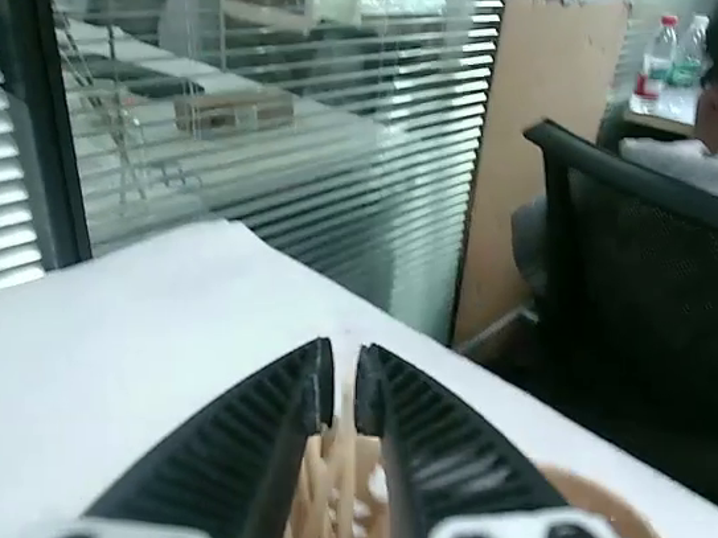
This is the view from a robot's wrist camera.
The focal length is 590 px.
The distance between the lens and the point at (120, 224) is 68.2 cm.
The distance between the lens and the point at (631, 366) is 61.3 cm.
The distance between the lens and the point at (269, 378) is 11.6 cm.
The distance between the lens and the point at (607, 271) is 58.3 cm.
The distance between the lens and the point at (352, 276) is 99.5 cm.
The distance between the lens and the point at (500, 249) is 119.0 cm.
